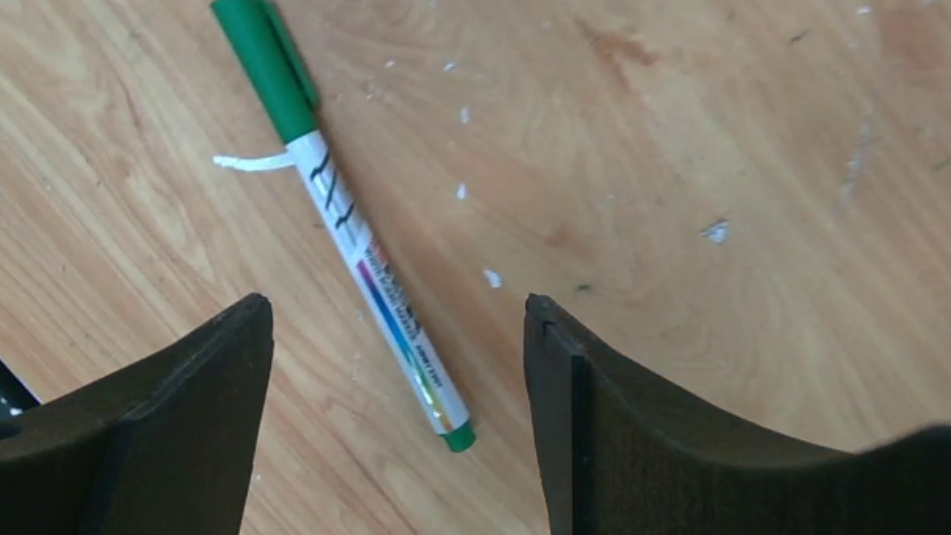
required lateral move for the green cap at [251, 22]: left
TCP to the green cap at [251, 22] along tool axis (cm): 7.5
